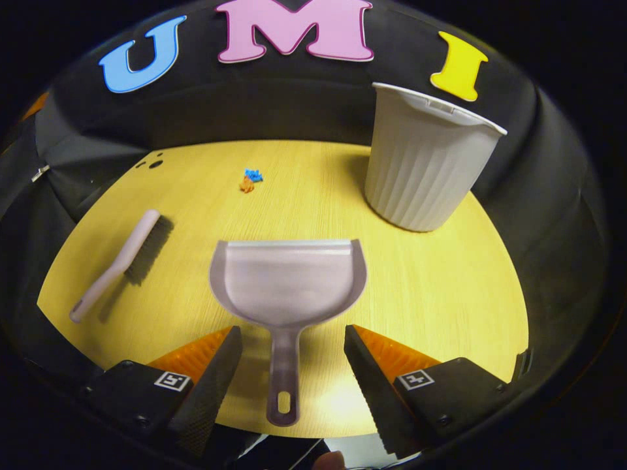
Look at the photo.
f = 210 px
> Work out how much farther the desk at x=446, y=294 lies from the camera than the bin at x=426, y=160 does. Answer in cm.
3.9
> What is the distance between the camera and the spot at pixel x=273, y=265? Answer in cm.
28.1
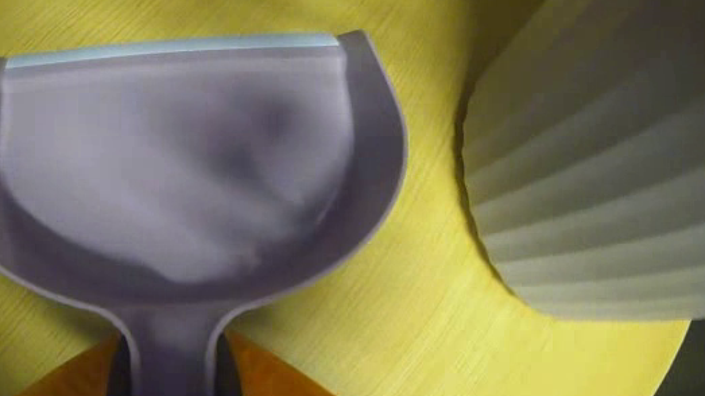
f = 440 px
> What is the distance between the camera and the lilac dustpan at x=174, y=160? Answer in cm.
16.3
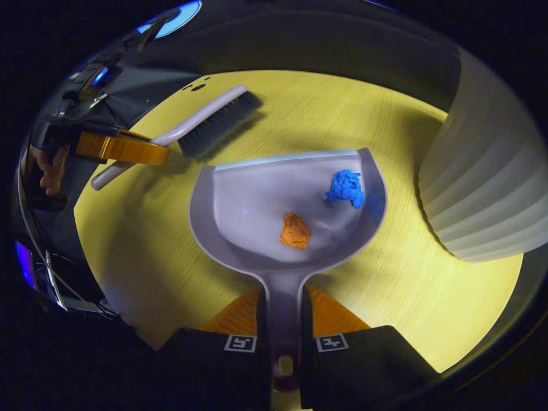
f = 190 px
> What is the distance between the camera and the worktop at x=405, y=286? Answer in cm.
12.9
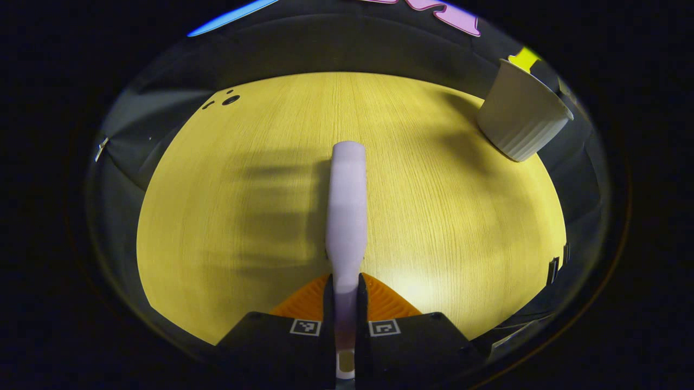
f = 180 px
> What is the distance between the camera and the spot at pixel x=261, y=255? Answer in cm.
18.2
